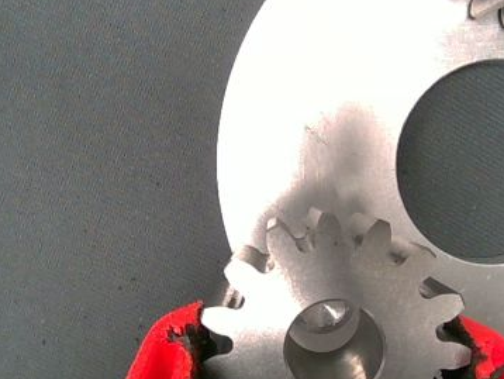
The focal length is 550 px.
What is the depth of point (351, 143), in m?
0.135
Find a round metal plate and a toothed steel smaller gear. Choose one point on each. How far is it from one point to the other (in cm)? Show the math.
Round metal plate: at (356, 31), depth ≈ 13.2 cm
Toothed steel smaller gear: at (338, 355), depth ≈ 9.3 cm
Gap in the image plane ≈ 6.7 cm
Depth gap = 13.2 - 9.3 = 3.9 cm
Straight-line distance = sqrt(gap in the image plane^2 + depth gap^2) = sqrt(6.7^2 + 3.9^2) = 7.8 cm
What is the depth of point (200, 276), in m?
0.144
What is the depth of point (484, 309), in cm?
14.2
